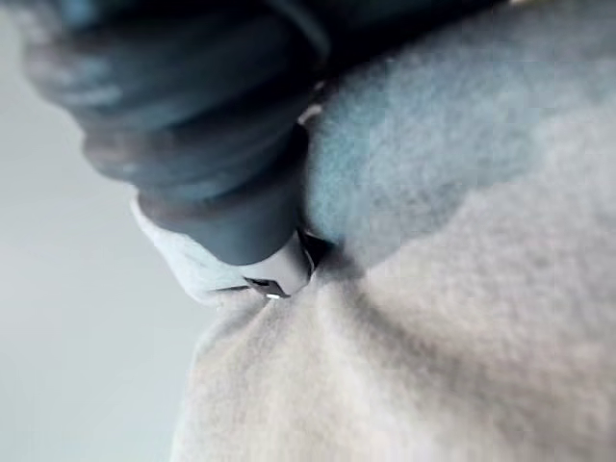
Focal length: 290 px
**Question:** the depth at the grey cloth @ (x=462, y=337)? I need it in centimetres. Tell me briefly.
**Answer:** The camera sees the grey cloth @ (x=462, y=337) at a depth of 5.9 cm.

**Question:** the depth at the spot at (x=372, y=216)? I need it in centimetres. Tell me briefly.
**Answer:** The camera sees the spot at (x=372, y=216) at a depth of 7.8 cm.

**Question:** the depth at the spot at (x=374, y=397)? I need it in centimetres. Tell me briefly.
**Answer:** The camera sees the spot at (x=374, y=397) at a depth of 6.7 cm.

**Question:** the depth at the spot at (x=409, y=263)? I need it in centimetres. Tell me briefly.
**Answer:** The camera sees the spot at (x=409, y=263) at a depth of 7.0 cm.

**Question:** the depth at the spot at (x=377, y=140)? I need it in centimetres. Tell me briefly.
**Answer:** The camera sees the spot at (x=377, y=140) at a depth of 7.3 cm.

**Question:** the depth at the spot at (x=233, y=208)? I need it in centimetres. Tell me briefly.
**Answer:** The camera sees the spot at (x=233, y=208) at a depth of 6.9 cm.

